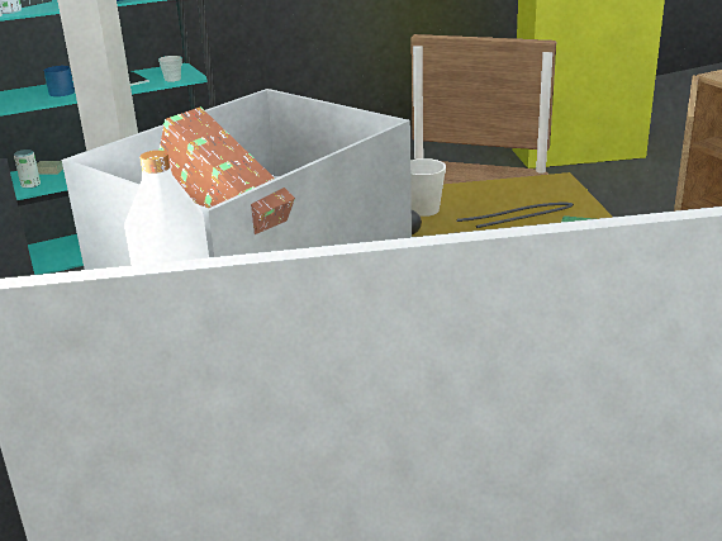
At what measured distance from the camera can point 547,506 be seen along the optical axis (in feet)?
3.421

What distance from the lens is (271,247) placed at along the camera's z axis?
3.835ft

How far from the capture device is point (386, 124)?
1356 mm

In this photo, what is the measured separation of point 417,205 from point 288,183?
1.410ft

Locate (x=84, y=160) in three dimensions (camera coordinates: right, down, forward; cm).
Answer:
(-38.8, -15.5, 125.8)

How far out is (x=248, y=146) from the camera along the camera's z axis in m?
1.500

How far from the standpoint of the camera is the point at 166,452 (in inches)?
36.49

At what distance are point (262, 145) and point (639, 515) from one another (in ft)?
2.780

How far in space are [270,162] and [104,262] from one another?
390 mm

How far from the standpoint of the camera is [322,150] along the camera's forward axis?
1.468 metres

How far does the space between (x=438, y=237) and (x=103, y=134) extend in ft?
6.613

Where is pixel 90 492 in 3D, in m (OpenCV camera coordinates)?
(-0.282, 0.231, 0.936)

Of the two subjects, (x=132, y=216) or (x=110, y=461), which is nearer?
(x=110, y=461)

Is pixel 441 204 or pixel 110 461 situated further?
pixel 441 204

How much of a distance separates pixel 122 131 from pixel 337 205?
1.660 metres

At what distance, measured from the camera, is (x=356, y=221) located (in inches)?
51.04

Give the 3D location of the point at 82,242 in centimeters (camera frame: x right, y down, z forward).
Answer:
(-39.9, -4.0, 128.8)

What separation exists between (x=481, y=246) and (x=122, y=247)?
22.39 inches

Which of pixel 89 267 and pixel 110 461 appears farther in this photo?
pixel 89 267

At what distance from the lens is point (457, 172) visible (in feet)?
8.825

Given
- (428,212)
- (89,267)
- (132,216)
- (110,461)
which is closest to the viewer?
(110,461)

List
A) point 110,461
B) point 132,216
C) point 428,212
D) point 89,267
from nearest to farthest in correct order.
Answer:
1. point 110,461
2. point 132,216
3. point 89,267
4. point 428,212

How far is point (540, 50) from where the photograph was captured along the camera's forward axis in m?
2.511
